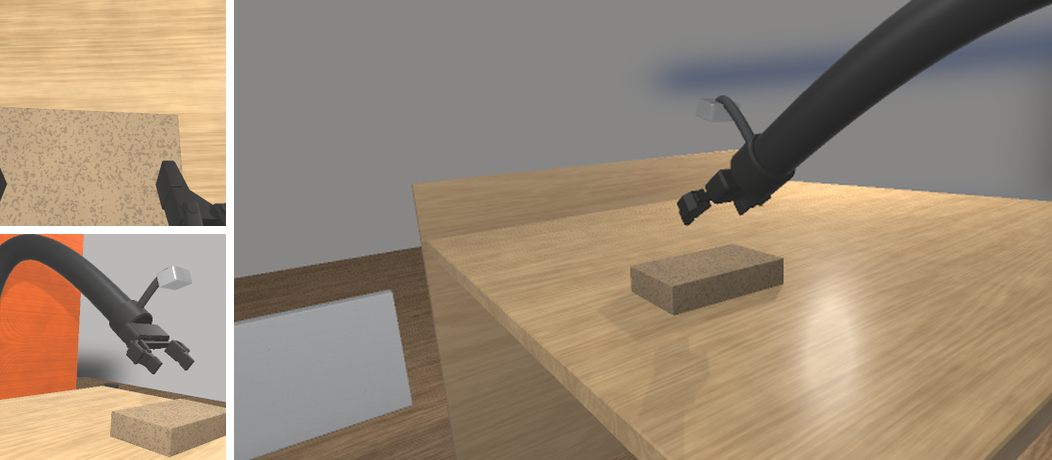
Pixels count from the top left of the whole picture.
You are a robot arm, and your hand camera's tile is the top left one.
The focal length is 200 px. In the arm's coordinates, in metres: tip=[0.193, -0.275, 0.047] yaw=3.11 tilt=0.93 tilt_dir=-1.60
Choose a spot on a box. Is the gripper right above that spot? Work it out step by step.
Box: at (80, 171)
Where the gripper would land if lowered straight down: (86, 172)
Offset right in the image ~ -0.005 m
Offset up in the image ~ 0.000 m
Image right, in the arm's axes = (cos(yaw), sin(yaw)) = (cos(3.11), sin(3.11)) = (-1.000, 0.032)
Image up, in the arm's axes = (-sin(yaw), cos(yaw)) = (-0.032, -1.000)
Move = offset right * image right + offset up * image up = -0.005 * (-1.000, 0.032) + 0.000 * (-0.032, -1.000) = (0.005, 0.000) m
Target = tip + move = (0.193, -0.275) + (0.005, 0.000) = (0.198, -0.275) m
Distance to move = sqrt(0.005**2 + 0.000**2) = 0.005 m
Lined up (within 0.02 m)? 0.005 < 0.02, so yes
